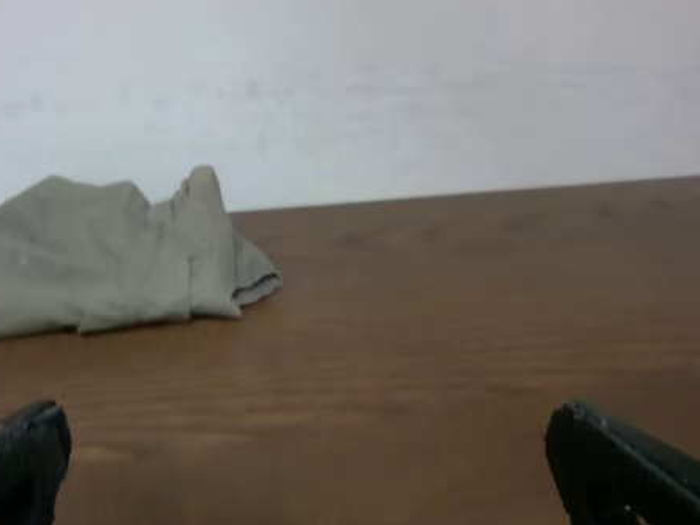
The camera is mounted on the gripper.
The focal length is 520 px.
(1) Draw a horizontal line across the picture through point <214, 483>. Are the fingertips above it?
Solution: yes
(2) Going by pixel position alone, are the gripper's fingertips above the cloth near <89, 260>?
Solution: no
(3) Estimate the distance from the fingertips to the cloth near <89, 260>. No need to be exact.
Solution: 39 centimetres
